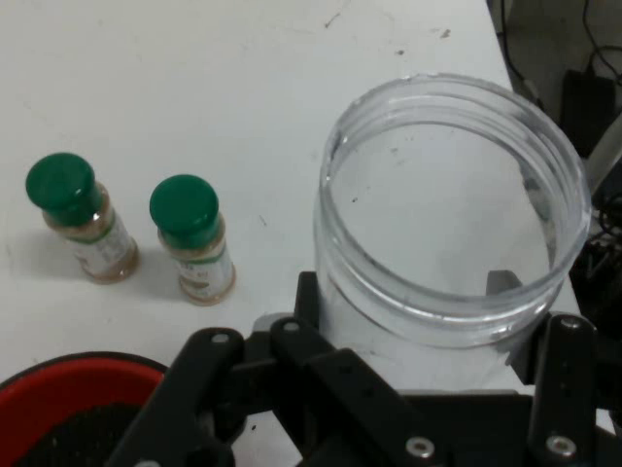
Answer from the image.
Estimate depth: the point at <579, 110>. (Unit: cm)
Seen from the camera, the point at <579, 110> lies at a depth of 116 cm.

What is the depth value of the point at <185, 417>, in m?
In camera coordinates, the point at <185, 417> has a depth of 0.11 m.

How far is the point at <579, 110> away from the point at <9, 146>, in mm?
distance from the point at <579, 110> to the point at <9, 146> is roughly 1046 mm

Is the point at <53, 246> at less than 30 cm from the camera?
No.

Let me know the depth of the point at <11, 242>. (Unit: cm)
The distance from the camera to the point at <11, 242> is 42 cm.

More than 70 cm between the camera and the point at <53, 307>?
No.

